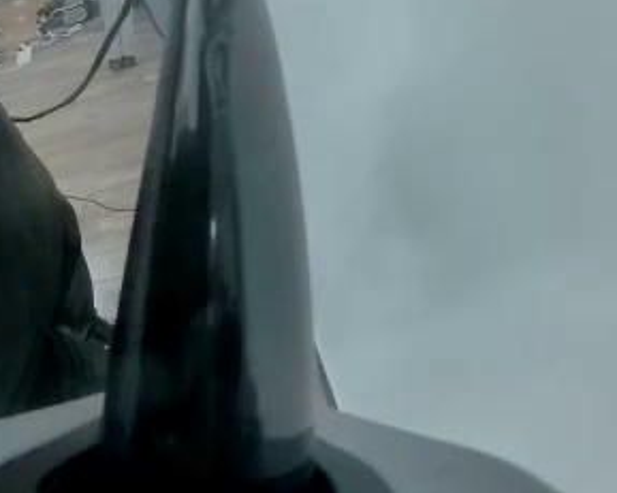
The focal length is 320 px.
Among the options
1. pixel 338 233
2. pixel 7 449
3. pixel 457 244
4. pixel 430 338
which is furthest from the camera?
pixel 338 233

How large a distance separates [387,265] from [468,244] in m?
0.184

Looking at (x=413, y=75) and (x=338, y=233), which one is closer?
(x=413, y=75)

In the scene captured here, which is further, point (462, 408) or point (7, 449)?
point (462, 408)

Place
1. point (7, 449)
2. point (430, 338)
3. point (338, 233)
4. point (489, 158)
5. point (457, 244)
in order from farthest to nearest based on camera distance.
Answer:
point (338, 233) → point (430, 338) → point (457, 244) → point (489, 158) → point (7, 449)

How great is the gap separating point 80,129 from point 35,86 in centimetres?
52.5

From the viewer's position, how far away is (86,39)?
4.788 feet

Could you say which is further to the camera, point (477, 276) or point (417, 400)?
point (417, 400)

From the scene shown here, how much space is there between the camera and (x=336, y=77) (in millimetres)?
524

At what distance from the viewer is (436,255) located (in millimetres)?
462

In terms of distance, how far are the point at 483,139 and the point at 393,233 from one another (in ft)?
0.726

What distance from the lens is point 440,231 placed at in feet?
1.447

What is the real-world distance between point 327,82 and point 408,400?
0.601 m

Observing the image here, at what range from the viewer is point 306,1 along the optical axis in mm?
505

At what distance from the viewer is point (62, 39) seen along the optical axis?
141.2 centimetres

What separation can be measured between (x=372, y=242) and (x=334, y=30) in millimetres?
362

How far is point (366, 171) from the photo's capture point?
0.546m

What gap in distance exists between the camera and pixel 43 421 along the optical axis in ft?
0.187

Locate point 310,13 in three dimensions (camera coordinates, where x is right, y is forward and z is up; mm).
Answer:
(29, 510, 411)

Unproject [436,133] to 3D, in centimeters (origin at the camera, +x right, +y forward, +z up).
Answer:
(16.0, 39.0, 13.2)

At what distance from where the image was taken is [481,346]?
427 mm

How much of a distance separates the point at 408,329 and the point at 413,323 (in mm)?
21

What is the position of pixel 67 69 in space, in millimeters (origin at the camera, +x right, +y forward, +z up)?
(-1361, 1369, 1083)
